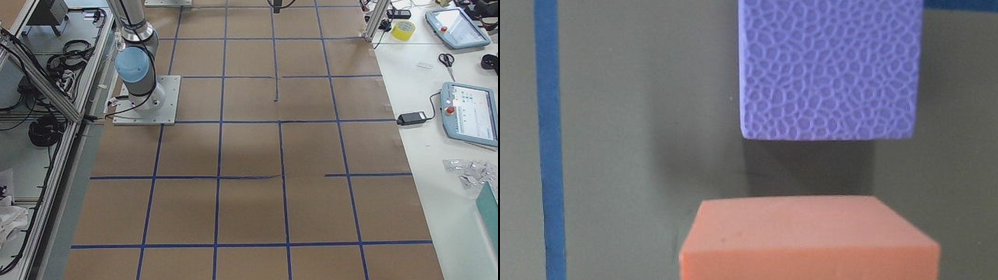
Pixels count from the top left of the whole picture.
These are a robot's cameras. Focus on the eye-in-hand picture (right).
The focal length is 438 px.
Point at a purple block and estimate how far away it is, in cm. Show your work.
Location: (831, 48)
Endpoints: (739, 51), (920, 51)
Size in pixels = 920 - 739 = 181 px
Actual size: about 5.9 cm
Distance = focal length * actual size / size in pixels = 438 * 5.9 / 181 = 14.3 cm
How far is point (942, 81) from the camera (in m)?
0.209
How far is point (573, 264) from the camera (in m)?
0.220
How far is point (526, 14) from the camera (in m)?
0.194
